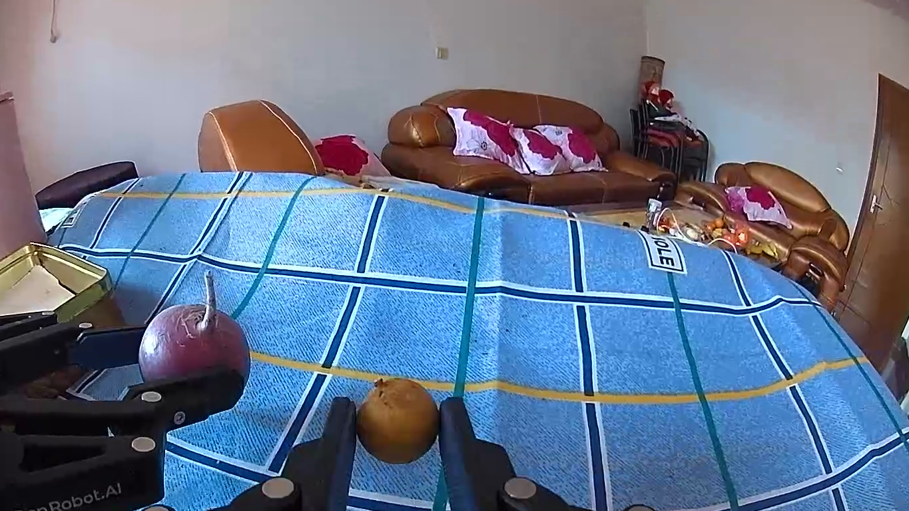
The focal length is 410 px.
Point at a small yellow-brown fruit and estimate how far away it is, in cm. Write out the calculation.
Position in the image: (397, 418)
Edge pixels: (397, 378), (397, 463)
Apparent span = 463 - 378 = 85 px
Real span ≈ 2.5 cm
Depth = focal length × real span / apparent span = 410 × 2.5 / 85 = 12.1 cm
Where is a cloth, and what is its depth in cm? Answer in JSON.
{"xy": [349, 286], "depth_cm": 28.4}
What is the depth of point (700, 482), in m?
0.150
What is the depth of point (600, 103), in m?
3.103
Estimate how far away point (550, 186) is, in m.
2.131
